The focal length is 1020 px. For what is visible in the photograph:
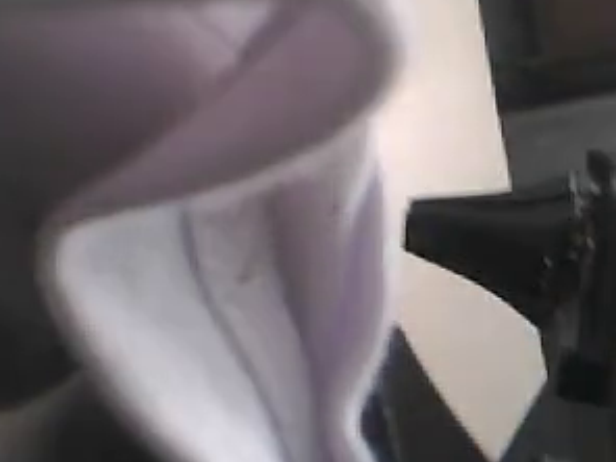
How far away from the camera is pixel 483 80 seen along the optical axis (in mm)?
965

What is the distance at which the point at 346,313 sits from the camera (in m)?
0.108

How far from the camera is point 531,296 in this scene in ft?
1.429

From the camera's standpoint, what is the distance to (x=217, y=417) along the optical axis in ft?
0.291

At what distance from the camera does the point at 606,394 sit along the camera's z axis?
1.362ft

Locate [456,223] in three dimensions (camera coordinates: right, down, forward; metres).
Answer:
(0.066, -0.003, 0.456)

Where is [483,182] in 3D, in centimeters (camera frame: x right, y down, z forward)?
(15.8, -4.4, 91.8)

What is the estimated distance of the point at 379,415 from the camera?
0.311ft

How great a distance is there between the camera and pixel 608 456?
2152 millimetres

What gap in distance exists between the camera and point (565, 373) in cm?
41.8

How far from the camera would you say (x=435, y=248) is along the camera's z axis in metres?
0.462
